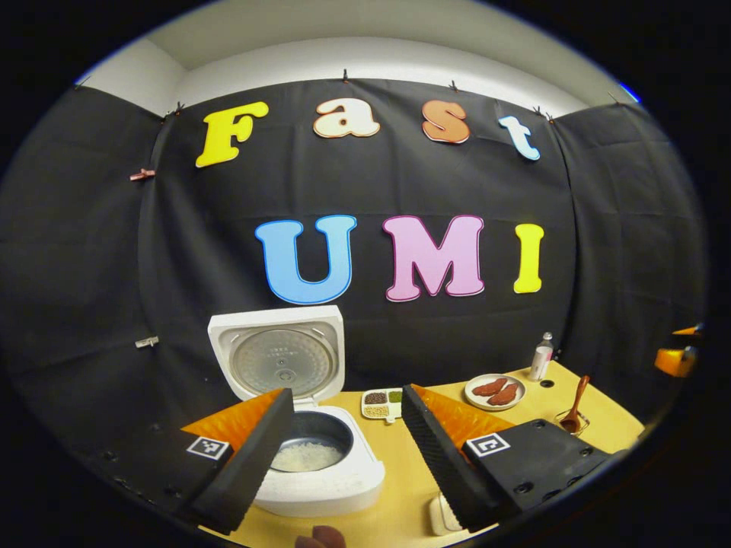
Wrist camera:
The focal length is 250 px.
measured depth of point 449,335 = 31 inches
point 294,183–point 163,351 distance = 35 inches
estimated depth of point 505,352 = 32 inches
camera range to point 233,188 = 27 inches
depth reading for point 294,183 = 28 inches
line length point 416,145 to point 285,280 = 27 inches
